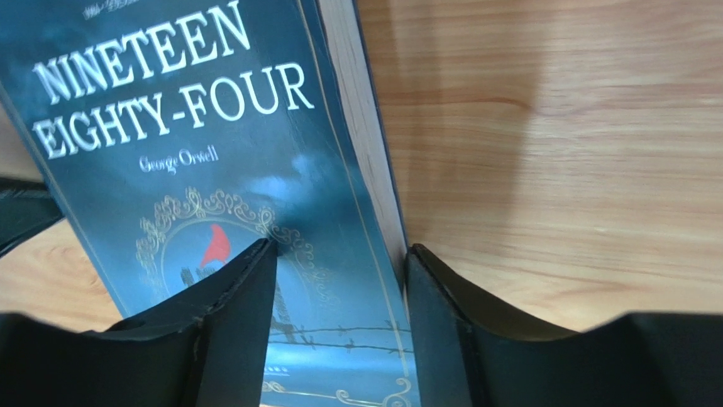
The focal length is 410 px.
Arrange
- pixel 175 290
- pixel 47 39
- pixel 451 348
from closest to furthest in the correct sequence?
1. pixel 451 348
2. pixel 47 39
3. pixel 175 290

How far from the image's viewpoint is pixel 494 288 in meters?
0.156

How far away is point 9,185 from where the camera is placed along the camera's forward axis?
0.161 m

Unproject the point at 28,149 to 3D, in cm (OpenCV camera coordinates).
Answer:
(-13.3, -2.2, 15.5)

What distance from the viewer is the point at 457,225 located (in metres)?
0.148

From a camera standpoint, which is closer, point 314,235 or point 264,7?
point 264,7

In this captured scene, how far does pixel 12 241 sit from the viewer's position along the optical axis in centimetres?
16.9

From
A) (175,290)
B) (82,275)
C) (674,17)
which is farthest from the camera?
(82,275)

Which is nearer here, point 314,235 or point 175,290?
point 314,235

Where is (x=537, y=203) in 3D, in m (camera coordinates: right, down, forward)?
(0.059, 0.000, 0.138)

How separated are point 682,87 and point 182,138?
0.151 m

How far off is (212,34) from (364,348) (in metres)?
0.121

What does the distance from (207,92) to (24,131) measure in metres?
0.087

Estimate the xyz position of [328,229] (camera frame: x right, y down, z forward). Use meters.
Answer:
(-0.011, 0.009, 0.136)

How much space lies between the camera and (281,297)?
155 millimetres

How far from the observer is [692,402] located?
0.031 m

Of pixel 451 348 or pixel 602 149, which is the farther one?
pixel 602 149

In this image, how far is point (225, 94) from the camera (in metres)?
0.124

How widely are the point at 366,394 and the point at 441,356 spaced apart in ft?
0.309

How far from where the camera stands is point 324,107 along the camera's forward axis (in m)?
0.118

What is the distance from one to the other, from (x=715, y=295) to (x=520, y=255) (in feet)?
0.205

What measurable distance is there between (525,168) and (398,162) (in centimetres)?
4.1

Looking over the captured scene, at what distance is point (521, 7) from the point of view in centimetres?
11.5
